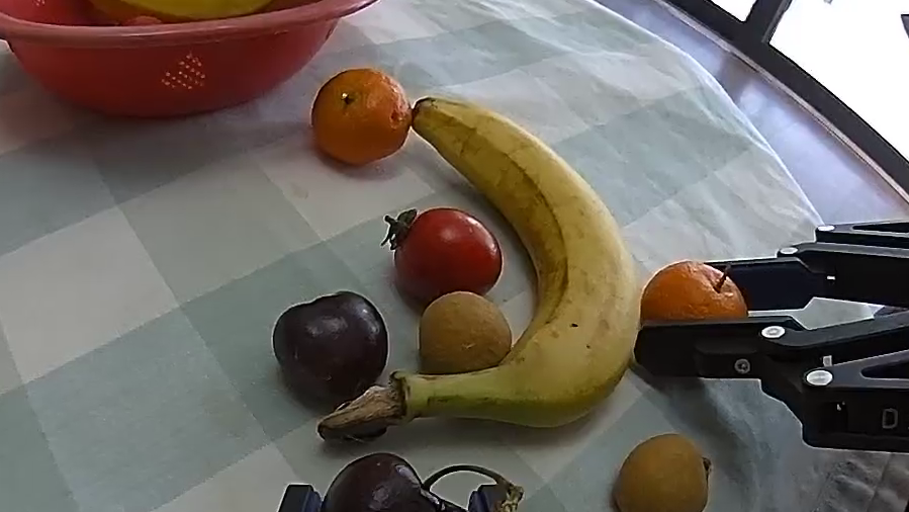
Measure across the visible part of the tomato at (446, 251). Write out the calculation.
Real size ≈ 3.1 cm
Endpoints: (396, 261), (496, 243)
Size in the image = sqrt((496 - 396)^2 + (261 - 243)^2) = 102 px
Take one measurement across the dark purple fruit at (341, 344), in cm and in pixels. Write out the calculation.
Real size ≈ 3.0 cm
Endpoints: (282, 371), (384, 326)
Size in the image = sqrt((384 - 282)^2 + (371 - 326)^2) = 111 px
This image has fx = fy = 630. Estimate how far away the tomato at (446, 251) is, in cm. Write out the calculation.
Distance = focal length * real size / size in the image = 630 * 3.1 / 102 = 19.1 cm
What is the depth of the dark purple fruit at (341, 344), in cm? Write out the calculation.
Distance = focal length * real size / size in the image = 630 * 3.0 / 111 = 17.0 cm
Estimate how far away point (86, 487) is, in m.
0.143
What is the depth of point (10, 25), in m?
0.163
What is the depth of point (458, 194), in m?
0.235
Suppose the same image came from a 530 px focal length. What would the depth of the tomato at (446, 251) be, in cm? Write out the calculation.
Distance = focal length * real size / size in the image = 530 * 3.1 / 102 = 16.1 cm
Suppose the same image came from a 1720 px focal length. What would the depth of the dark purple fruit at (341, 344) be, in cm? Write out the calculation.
Distance = focal length * real size / size in the image = 1720 * 3.0 / 111 = 46.5 cm
